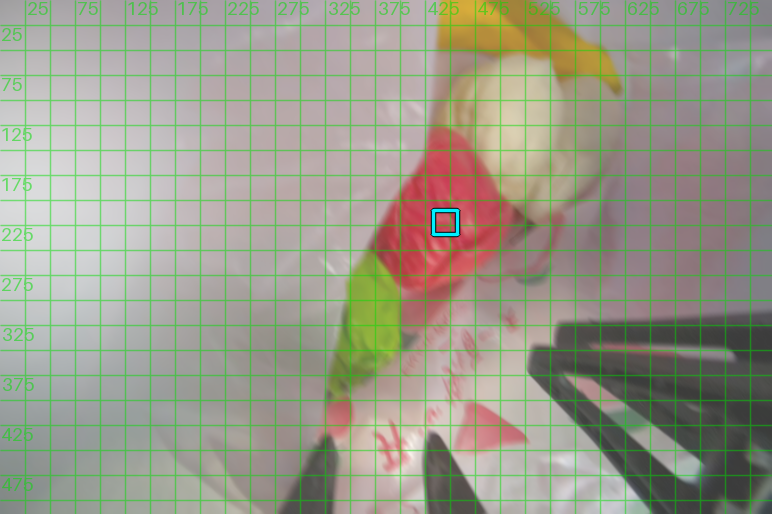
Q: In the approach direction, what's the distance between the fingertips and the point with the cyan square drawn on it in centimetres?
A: Something like 5.3 cm.
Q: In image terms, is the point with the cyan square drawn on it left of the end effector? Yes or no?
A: No
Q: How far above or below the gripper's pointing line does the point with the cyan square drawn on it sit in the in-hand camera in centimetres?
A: A correction of 5.4 cm up.
